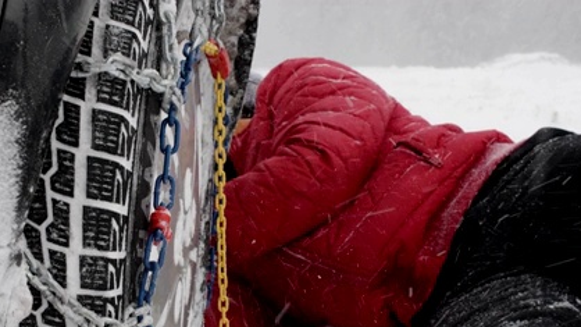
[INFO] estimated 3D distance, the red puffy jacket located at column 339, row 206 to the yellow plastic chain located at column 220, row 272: 1.5 feet
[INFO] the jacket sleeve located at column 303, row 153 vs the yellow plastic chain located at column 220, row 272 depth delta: 1.3 feet
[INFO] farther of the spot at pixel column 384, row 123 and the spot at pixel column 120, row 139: the spot at pixel column 384, row 123
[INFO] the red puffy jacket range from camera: 5.1 feet
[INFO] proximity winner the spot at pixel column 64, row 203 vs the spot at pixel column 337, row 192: the spot at pixel column 64, row 203
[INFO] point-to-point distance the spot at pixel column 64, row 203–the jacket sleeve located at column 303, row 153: 2.5 feet
